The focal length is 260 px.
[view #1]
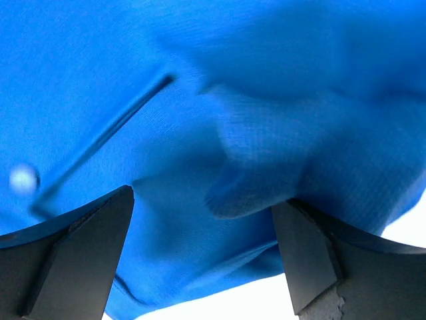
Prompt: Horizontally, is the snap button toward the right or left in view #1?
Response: Left

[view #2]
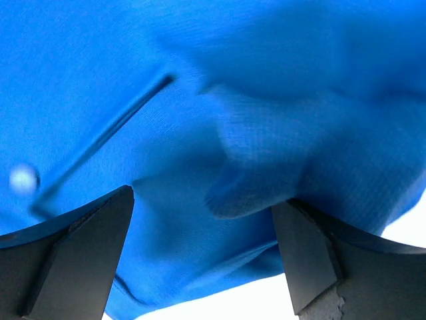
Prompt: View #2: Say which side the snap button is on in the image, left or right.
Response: Left

